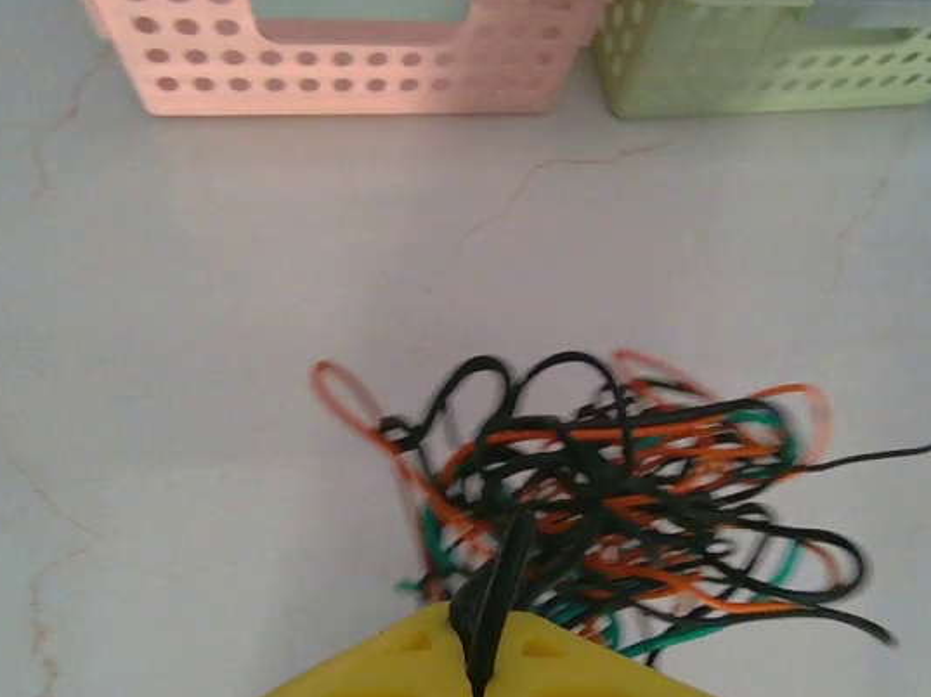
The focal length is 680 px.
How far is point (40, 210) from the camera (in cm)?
28.4
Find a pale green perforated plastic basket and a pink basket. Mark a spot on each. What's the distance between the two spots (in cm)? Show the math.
Pale green perforated plastic basket: at (687, 47), depth ≈ 29.7 cm
Pink basket: at (189, 40), depth ≈ 26.2 cm
Difference in the image plane ≈ 20.5 cm
Depth difference = 29.7 − 26.2 = 3.5 cm
Straight-line distance = √(difference in the image plane² + depth difference²) = √(20.5² + 3.5²) = 20.8 cm
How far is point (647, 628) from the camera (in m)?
0.252
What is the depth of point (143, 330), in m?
0.272
